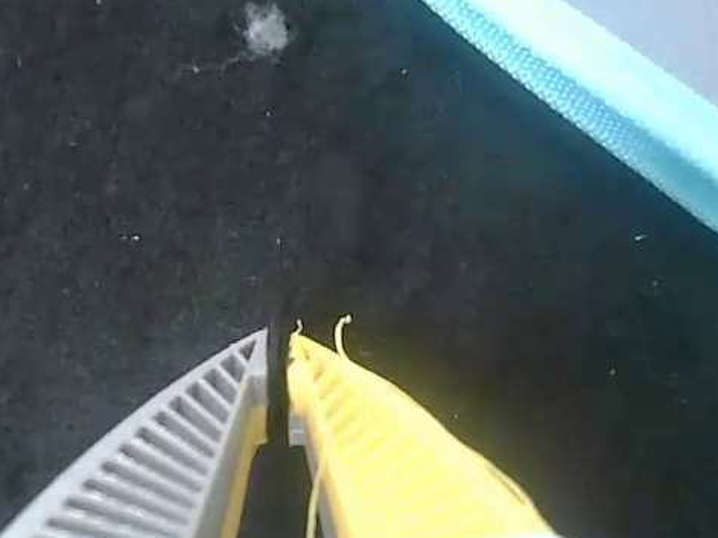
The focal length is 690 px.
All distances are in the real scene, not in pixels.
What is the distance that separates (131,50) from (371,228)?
58 millimetres

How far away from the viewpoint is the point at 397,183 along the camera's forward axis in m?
0.137

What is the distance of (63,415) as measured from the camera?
13.0 cm

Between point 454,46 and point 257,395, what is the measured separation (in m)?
0.078

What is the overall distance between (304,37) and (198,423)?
0.253 ft

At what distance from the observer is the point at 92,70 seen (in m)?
0.132

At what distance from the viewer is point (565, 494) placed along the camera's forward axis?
136mm

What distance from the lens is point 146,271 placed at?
0.132m

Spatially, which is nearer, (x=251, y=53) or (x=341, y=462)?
(x=341, y=462)

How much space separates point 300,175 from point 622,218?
0.065 metres

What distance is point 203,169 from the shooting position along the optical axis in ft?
0.439

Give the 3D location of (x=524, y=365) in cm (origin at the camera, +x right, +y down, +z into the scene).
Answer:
(3.2, 1.9, 13.7)

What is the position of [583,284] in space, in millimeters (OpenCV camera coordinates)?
(45, 3, 139)

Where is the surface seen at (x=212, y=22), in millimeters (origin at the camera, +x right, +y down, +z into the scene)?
(-29, -49, 135)

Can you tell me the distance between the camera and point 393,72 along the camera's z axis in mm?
137

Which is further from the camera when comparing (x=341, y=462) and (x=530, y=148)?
(x=530, y=148)

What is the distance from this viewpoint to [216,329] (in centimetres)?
13.2

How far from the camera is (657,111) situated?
12.4cm

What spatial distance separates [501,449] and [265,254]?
0.194 feet

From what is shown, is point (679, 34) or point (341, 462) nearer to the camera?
point (341, 462)

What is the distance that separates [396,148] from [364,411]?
5.5cm
